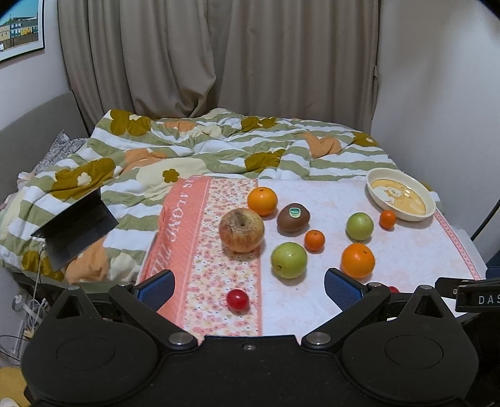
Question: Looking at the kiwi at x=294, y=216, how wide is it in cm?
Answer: 5.9 centimetres

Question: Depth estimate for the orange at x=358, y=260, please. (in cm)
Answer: 32.1 centimetres

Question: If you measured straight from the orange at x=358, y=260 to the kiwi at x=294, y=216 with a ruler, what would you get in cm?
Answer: 13.3 centimetres

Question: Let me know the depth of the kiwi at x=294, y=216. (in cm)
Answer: 39.5 centimetres

